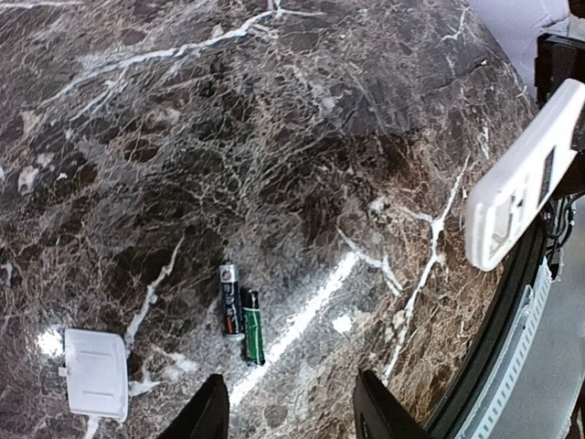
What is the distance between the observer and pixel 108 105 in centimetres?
15.6

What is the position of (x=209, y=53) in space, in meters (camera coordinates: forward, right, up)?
(0.185, -0.050, 0.112)

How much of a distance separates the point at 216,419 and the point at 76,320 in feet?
0.354

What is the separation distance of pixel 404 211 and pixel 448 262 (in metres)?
0.065

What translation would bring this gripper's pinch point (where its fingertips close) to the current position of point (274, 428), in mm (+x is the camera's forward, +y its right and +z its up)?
(73, -9, -74)

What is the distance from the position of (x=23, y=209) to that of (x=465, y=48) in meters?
0.482

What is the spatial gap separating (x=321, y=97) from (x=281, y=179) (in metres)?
0.073

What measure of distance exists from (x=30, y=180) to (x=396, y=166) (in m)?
0.248

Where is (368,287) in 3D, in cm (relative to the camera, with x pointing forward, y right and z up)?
(20.5, 5.7, -4.5)

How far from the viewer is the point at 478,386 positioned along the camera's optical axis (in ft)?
0.790

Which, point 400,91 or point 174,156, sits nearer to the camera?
point 174,156

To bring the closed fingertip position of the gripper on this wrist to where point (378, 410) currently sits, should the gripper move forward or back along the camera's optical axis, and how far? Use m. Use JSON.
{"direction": "back", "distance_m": 0.026}

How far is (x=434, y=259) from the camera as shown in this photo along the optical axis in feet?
0.766

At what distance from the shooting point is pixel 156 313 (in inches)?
6.00

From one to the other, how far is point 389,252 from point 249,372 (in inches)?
4.95

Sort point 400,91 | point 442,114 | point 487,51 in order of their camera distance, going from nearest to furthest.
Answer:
point 400,91
point 442,114
point 487,51

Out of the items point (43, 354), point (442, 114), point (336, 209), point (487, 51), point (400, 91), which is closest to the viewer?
point (43, 354)

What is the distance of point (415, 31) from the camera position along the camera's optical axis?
0.922ft

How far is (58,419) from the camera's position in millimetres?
118

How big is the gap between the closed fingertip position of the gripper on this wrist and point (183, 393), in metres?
0.092

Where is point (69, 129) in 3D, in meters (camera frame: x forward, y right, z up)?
(0.145, -0.124, 0.052)

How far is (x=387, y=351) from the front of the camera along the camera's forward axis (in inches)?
8.02

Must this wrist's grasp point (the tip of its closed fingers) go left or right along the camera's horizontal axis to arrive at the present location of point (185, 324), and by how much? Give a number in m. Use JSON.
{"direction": "left", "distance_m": 0.056}

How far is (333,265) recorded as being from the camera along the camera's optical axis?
0.197 m

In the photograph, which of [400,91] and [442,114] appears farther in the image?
[442,114]

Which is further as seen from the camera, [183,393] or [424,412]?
[424,412]

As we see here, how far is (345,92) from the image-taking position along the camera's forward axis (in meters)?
0.224
